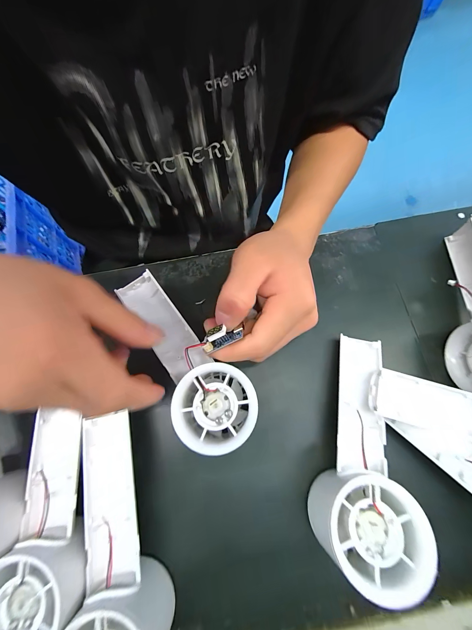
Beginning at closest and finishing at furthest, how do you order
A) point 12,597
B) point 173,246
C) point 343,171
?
point 12,597 < point 343,171 < point 173,246

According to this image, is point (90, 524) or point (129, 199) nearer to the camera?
point (90, 524)

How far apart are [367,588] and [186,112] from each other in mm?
325

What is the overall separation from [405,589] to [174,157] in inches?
13.08

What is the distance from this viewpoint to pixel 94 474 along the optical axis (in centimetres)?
18.1

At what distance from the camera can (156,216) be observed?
12.06 inches

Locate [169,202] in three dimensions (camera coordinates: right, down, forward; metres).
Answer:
(-0.074, -0.124, 0.283)

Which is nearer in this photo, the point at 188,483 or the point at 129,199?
the point at 188,483

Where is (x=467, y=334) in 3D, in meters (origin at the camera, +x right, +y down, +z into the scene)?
(0.192, 0.016, 0.212)

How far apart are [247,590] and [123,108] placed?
1.216ft

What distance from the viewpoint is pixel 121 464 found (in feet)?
0.617

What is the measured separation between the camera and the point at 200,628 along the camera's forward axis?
0.180 metres

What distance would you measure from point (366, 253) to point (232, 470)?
25.2 cm

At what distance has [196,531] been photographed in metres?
0.219

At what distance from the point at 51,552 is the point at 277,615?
0.523 ft

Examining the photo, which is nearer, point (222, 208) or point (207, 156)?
point (207, 156)

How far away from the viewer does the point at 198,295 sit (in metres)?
0.252

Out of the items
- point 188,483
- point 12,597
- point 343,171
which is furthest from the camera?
point 343,171

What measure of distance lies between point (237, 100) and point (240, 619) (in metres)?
0.389

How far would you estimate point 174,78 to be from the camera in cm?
17.7

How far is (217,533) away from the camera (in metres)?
0.220

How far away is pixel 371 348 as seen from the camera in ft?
0.714

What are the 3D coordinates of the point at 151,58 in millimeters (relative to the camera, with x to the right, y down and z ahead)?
(-55, -167, 167)
